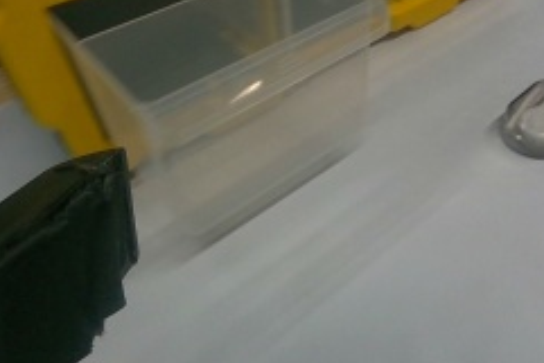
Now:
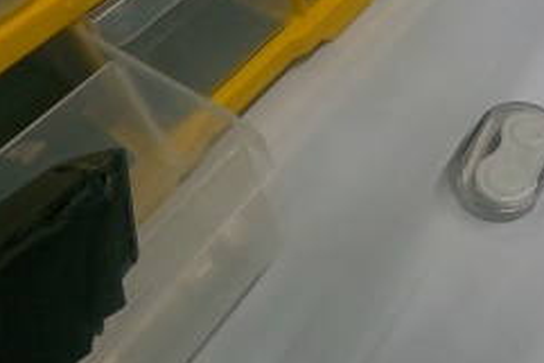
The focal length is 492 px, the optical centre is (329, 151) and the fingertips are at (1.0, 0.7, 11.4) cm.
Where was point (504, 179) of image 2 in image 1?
out of view
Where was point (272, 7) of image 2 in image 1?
out of view
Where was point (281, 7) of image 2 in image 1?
out of view
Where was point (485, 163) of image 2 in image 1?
[529, 112]
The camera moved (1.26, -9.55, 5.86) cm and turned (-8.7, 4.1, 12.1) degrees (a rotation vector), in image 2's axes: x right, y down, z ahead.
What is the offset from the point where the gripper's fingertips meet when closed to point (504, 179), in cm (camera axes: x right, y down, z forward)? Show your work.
In image 1: out of view, so can't triangulate
Estimated depth ≈ 22.5 cm
Right of the camera = (x - centre x) × depth / focal length = (504 - 329) × 22.5 / 492 = 8.0 cm
Down from the camera = (y - centre y) × depth / focal length = (179 - 151) × 22.5 / 492 = 1.3 cm
Offset = (right, down, depth) - fingertips = (8.0, 1.3, 22.5) - (1.0, 0.7, 11.4) = (7.0, 0.6, 11.1) cm
Between the fingers? no
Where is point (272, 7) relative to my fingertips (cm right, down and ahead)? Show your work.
In image 1: out of view, so can't triangulate
Estimated depth ≈ 28.6 cm
Right of the camera = (x - centre x) × depth / focal length = (272 - 329) × 28.6 / 492 = -3.3 cm
Down from the camera = (y - centre y) × depth / focal length = (7 - 151) × 28.6 / 492 = -8.4 cm
Offset = (right, down, depth) - fingertips = (-3.3, -8.4, 28.6) - (1.0, 0.7, 11.4) = (-4.3, -9.1, 17.2) cm
Between the fingers? no
